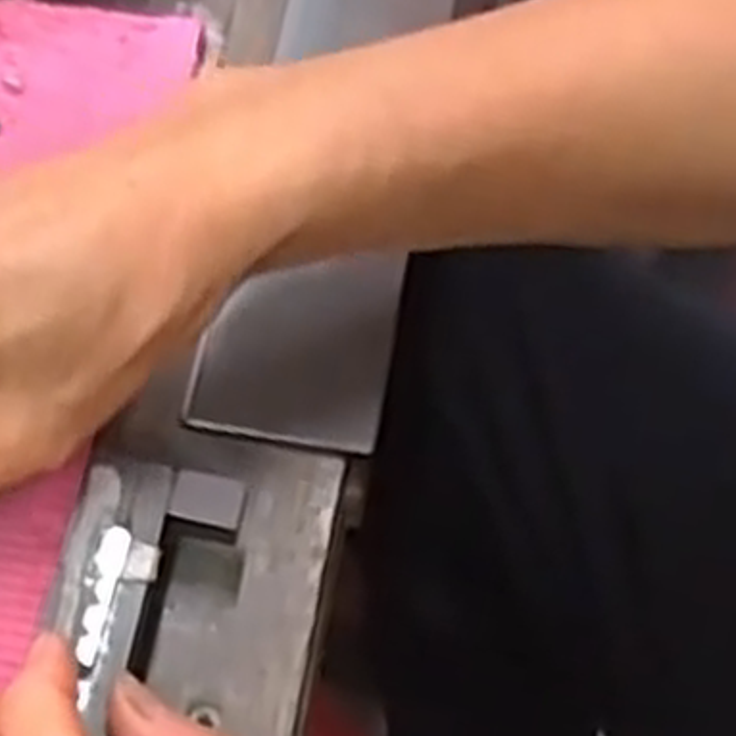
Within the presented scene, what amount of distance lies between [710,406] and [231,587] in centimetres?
30.5

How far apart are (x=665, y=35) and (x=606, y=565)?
0.292m

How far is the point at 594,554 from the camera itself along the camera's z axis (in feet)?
1.923

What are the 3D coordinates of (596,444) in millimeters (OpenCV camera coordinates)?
(90, 31, 600)

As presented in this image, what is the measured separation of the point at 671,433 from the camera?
60.5cm

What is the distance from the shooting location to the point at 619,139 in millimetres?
339

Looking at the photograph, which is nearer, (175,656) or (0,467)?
(0,467)

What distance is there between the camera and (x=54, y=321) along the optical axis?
0.299 metres

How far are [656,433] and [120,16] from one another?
0.948 ft

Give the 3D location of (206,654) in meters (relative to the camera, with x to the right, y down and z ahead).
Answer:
(-0.039, 0.069, 0.351)

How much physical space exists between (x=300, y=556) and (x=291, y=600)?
12mm

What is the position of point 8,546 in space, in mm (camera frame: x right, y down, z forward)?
(-88, 44, 349)

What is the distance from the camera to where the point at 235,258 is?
31.4 centimetres

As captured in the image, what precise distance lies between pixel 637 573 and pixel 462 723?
0.171m

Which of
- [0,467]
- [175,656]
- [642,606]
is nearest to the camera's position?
[0,467]

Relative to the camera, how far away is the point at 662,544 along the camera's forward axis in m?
0.587

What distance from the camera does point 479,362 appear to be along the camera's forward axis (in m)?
0.623

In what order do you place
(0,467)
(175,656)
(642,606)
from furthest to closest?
1. (642,606)
2. (175,656)
3. (0,467)

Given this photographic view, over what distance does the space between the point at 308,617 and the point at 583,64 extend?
145mm

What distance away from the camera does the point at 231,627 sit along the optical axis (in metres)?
0.355

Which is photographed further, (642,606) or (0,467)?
(642,606)

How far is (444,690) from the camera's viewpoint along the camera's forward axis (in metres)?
0.712
